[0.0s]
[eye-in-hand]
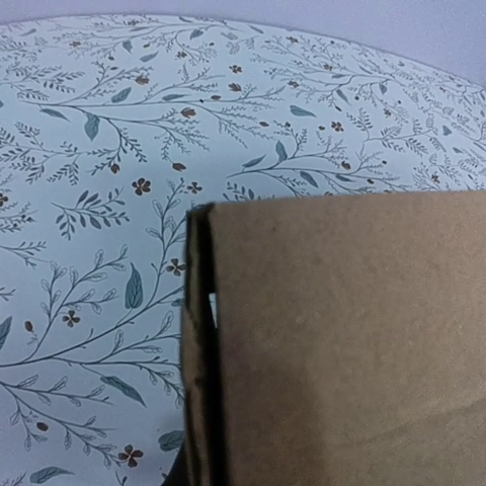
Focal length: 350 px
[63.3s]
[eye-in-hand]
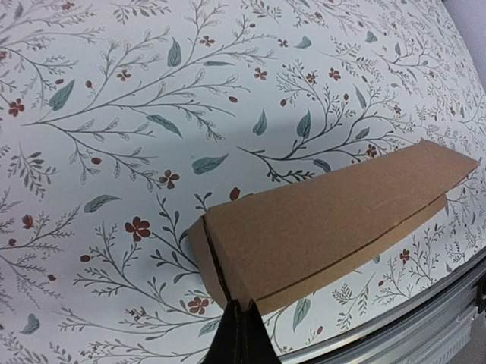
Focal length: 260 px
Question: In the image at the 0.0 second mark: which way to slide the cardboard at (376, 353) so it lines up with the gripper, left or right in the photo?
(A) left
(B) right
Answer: (A)

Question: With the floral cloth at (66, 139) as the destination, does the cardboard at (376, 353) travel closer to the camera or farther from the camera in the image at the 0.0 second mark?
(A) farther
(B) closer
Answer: (A)

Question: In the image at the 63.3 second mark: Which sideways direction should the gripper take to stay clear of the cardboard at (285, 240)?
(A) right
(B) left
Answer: (B)

